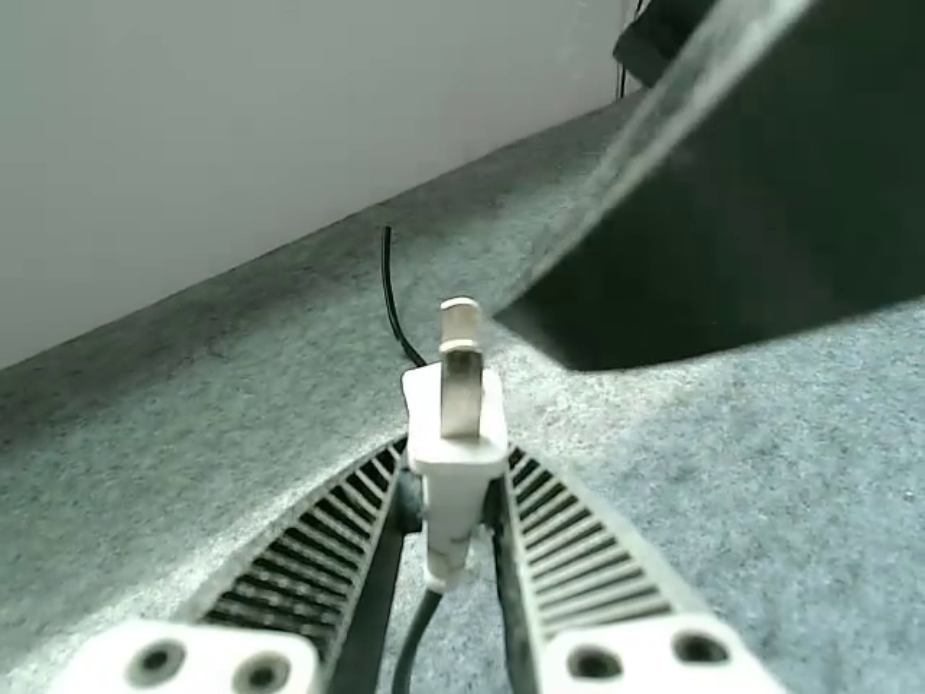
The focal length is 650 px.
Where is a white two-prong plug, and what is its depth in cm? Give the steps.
Position in the image: (458, 412)
Edge pixels: (408, 450), (506, 439)
Apparent size = √((506 − 408)² + (450 − 439)²) = 99 px
Actual size ≈ 1.7 cm
Depth = focal length × actual size / apparent size = 650 × 1.7 / 99 = 11.2 cm
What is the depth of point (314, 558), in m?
0.09
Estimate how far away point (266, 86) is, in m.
0.45
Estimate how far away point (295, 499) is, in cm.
28.7
